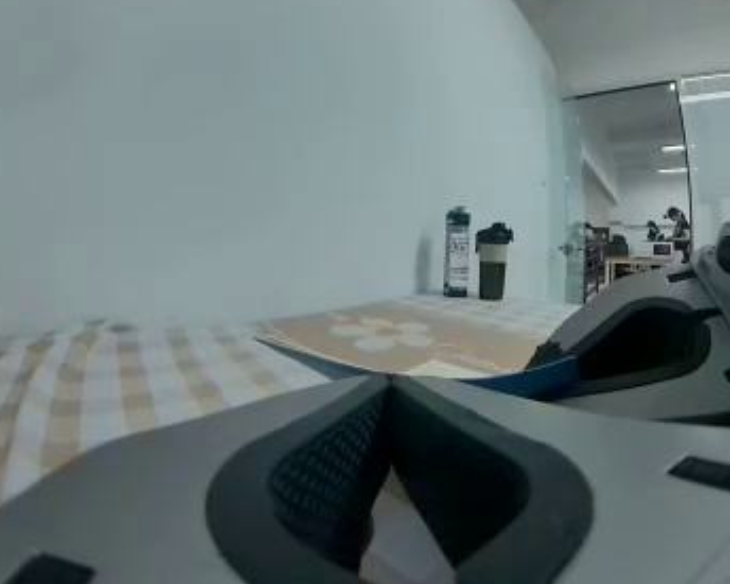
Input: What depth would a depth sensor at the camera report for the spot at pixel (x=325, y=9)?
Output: About 569 millimeters.
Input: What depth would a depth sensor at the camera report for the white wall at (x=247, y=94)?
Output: About 512 millimeters.
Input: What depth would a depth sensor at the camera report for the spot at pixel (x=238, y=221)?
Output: About 562 millimeters.
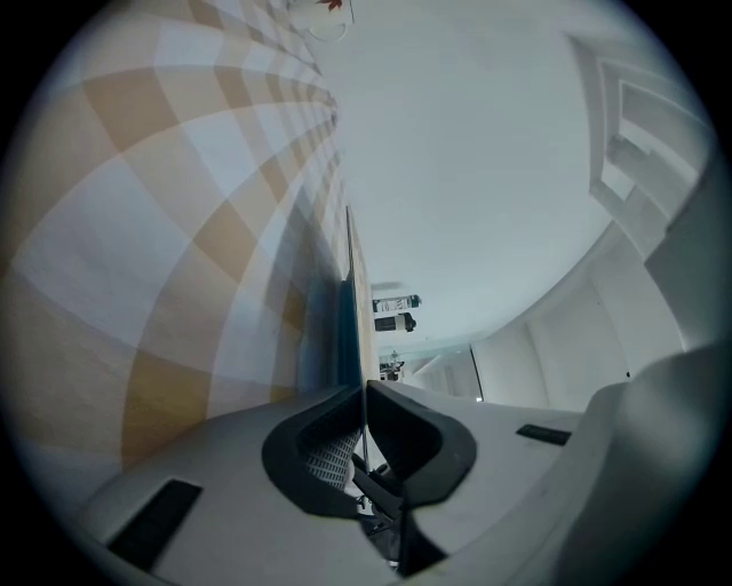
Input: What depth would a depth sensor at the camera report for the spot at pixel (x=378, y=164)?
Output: About 413 millimeters.
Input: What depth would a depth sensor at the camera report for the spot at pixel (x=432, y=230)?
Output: About 623 millimeters.
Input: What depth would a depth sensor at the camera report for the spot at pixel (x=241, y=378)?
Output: About 69 millimeters.
